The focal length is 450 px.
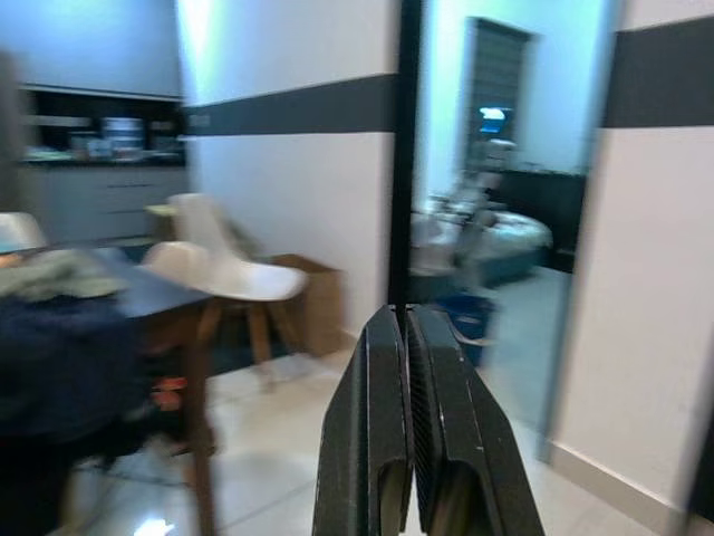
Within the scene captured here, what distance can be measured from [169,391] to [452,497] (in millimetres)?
917

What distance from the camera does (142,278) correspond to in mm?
923

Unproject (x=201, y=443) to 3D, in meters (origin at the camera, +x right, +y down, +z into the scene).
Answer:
(-0.316, 0.375, 0.895)

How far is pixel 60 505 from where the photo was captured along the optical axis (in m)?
0.808

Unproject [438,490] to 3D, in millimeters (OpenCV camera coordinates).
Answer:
(13, 36, 69)

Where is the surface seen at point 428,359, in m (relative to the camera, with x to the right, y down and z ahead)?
(0.013, 0.019, 0.083)

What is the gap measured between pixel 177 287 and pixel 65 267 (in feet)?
0.633

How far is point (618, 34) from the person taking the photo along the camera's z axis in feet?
3.310

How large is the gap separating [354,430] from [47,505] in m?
0.998

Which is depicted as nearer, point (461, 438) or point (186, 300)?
point (461, 438)

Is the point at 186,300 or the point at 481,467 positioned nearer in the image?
the point at 481,467

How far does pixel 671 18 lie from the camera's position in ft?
3.037

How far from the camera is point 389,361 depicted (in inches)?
3.30

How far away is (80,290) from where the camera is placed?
2.552 ft

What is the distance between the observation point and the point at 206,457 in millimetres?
912

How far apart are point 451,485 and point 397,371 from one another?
0.83 inches

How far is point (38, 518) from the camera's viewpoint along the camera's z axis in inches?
31.31

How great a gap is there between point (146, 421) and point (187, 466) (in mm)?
128

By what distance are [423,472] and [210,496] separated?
40.70 inches

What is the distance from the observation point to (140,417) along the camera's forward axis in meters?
0.844
